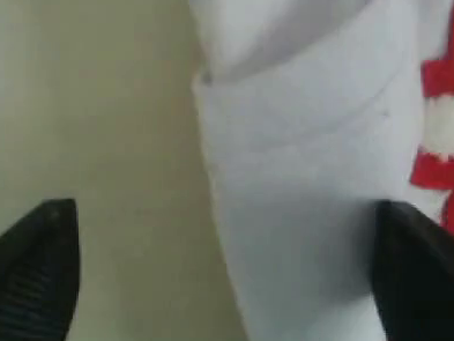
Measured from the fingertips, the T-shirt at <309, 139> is 2.7 cm away.
